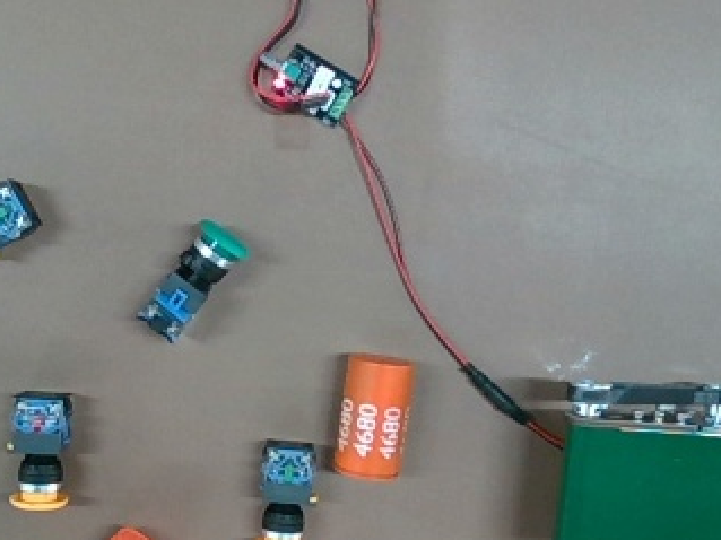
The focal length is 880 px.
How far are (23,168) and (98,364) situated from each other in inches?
5.57

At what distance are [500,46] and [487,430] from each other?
0.26 m

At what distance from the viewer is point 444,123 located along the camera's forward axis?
2.001 ft

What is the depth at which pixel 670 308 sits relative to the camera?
2.075 ft

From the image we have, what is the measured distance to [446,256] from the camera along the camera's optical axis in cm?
61.6

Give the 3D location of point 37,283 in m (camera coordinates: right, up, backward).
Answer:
(-0.222, -0.009, -0.589)

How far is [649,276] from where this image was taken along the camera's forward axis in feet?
2.07

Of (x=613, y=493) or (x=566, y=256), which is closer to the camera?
(x=613, y=493)

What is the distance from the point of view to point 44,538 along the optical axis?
1.960 ft

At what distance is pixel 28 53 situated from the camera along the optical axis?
1.902 ft

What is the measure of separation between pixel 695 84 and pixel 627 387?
214mm

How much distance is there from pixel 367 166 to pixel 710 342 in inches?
10.82

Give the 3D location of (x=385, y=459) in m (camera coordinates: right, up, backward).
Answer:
(0.016, -0.127, -0.576)

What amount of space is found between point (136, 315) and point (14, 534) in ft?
0.60

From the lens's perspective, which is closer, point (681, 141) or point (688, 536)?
point (688, 536)

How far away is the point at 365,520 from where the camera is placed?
62.1 centimetres

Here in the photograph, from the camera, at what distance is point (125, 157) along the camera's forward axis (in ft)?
1.94

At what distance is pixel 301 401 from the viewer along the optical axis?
2.009ft

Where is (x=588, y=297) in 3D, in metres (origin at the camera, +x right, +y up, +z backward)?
(0.159, -0.020, -0.627)

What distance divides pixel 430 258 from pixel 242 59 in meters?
0.18
